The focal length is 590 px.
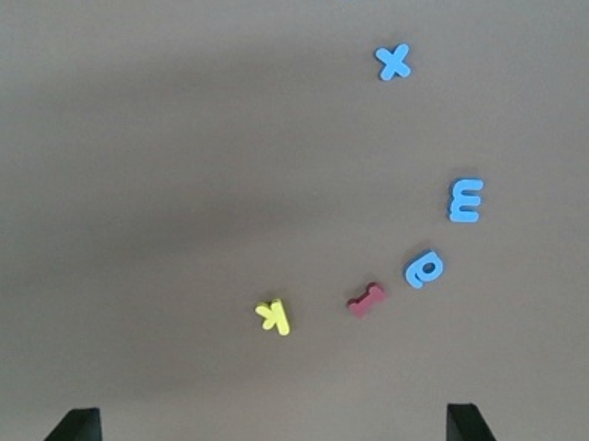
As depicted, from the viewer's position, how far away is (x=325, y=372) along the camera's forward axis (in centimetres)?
54.1

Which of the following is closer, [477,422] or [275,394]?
[477,422]

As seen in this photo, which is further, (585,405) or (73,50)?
(585,405)

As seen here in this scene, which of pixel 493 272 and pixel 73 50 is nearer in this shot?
pixel 73 50

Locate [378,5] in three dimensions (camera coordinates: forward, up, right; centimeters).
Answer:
(42.2, 15.8, 6.2)

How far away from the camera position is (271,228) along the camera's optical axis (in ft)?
1.601

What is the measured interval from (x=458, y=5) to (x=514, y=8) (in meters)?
0.042

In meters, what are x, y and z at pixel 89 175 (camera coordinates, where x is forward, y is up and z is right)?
(0.470, 0.036, -0.163)

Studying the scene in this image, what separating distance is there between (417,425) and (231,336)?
0.202 meters

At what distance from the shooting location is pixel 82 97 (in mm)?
447

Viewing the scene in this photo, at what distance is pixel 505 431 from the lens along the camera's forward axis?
0.568 meters

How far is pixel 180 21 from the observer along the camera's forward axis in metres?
0.427

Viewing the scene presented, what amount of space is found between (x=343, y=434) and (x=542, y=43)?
15.48 inches

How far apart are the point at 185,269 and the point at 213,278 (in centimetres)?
2.5

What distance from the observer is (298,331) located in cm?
52.5

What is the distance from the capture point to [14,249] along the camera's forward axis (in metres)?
0.494

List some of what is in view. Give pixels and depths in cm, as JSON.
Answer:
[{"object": "blue letters", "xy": [467, 203], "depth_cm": 47.4}, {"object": "red letter", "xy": [364, 301], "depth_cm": 50.7}]

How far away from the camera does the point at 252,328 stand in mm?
524
